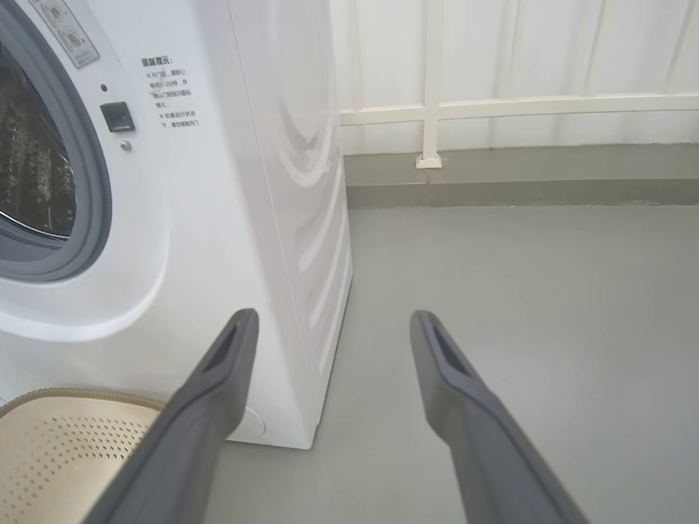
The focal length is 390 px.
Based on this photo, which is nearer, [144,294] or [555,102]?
[144,294]

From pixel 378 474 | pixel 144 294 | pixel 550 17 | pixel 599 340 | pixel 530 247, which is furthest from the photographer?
pixel 550 17

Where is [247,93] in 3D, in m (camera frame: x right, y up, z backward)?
(-0.081, 0.133, -0.310)

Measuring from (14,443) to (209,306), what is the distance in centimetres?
38.8

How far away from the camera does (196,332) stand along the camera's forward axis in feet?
1.324

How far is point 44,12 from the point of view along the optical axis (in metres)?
0.265

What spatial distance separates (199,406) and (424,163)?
121.2 cm

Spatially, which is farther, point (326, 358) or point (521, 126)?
point (521, 126)

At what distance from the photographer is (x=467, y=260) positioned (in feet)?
3.007

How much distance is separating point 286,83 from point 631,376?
65.5 cm

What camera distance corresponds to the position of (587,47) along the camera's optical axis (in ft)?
3.475

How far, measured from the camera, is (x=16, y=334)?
17.99 inches

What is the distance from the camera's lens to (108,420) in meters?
0.499

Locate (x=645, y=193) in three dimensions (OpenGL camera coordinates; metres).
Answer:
(0.755, 0.173, -1.036)

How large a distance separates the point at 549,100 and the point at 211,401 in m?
1.244

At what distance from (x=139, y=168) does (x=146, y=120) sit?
5.7 centimetres

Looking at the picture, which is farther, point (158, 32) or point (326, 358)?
point (326, 358)

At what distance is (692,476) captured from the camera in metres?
0.477

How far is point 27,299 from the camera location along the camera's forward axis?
44.4 centimetres

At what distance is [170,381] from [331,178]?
0.381 meters

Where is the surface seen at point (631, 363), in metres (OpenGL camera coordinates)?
(0.454, -0.163, -0.632)

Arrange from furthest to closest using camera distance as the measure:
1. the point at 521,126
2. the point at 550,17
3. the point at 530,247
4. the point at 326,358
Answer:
1. the point at 521,126
2. the point at 550,17
3. the point at 530,247
4. the point at 326,358

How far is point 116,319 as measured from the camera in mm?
428
